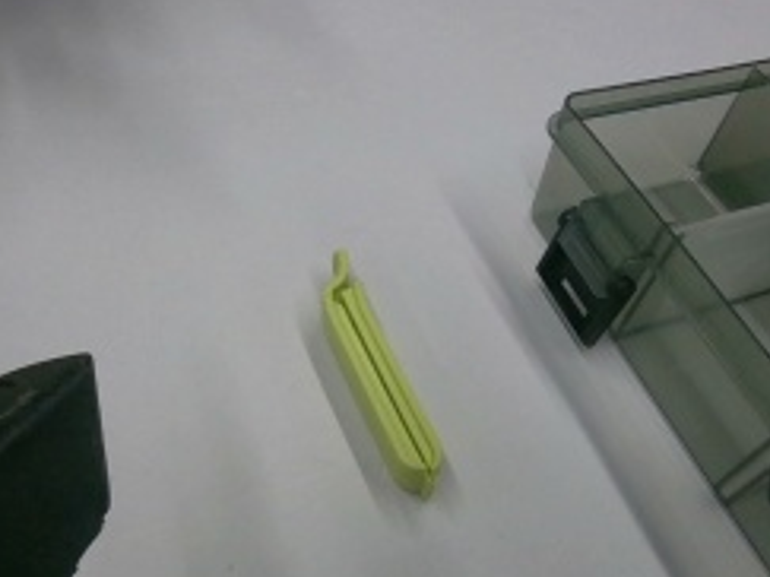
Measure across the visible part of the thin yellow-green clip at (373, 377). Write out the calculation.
Physical size ≈ 1.2 cm
Opposite edges: (351, 388), (398, 367)
Apparent size = sqrt((398 - 351)^2 + (388 - 367)^2) = 51 px
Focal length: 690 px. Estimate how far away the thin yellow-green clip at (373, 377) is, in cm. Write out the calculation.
Depth = focal length * physical size / apparent size = 690 * 1.2 / 51 = 16.2 cm
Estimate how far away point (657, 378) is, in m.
0.169
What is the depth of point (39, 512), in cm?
7.1
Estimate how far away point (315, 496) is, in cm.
15.3
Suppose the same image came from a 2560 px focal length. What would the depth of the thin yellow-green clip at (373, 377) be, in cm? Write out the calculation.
Depth = focal length * physical size / apparent size = 2560 * 1.2 / 51 = 60.2 cm
